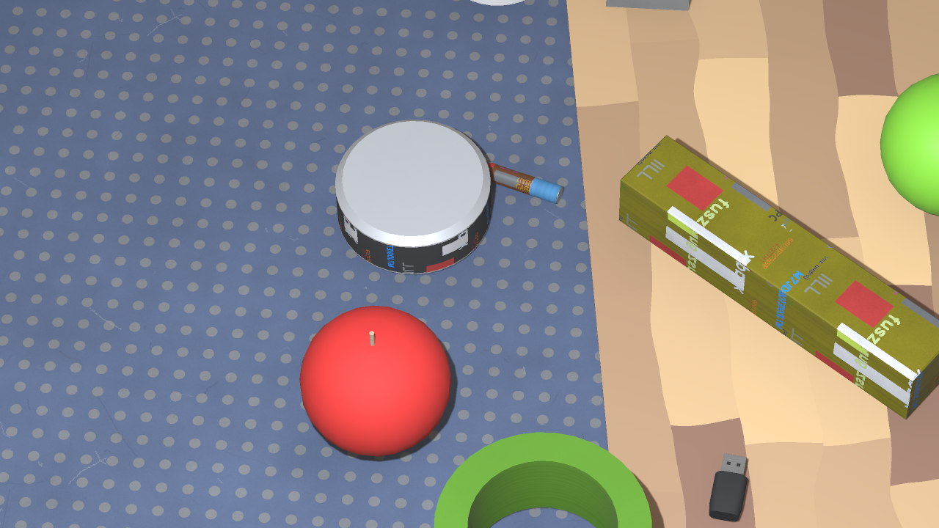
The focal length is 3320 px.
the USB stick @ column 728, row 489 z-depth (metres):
1.7
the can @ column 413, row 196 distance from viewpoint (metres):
1.8
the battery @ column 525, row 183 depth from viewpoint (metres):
1.8
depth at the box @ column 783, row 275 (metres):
1.8
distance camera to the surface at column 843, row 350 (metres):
1.8
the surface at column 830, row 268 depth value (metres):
1.8
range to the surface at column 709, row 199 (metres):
1.8
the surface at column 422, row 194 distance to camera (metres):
1.8
